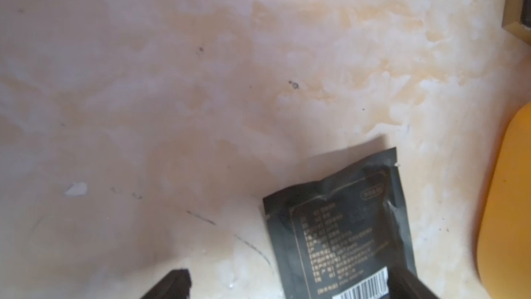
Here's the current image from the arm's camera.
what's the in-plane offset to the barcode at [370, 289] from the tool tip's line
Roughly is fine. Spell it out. right forty-six millimetres / down forty-one millimetres
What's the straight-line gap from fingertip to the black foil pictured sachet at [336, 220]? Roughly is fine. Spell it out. forty-three millimetres
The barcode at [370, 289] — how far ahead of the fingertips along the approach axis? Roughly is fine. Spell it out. twenty-five millimetres
